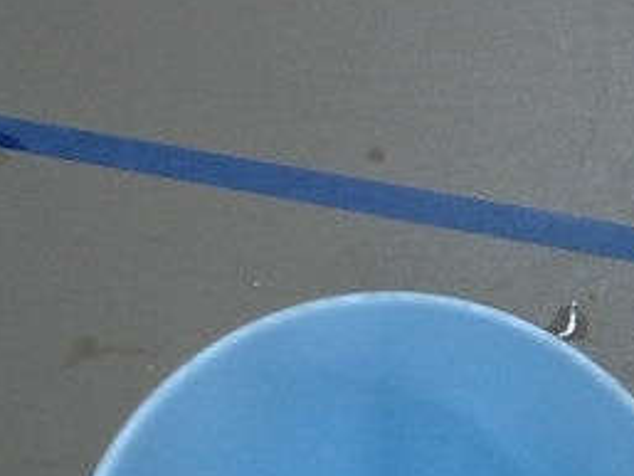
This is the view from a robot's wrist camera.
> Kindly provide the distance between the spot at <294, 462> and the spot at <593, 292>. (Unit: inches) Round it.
That's roughly 4 in.
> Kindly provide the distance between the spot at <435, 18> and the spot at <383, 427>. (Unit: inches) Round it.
That's roughly 6 in.
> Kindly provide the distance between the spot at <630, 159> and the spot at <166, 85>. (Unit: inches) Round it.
That's roughly 5 in.
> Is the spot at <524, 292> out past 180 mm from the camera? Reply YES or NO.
YES
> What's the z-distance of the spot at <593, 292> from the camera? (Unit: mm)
I'd estimate 252 mm.
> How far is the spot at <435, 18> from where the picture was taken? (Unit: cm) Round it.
31 cm or so.
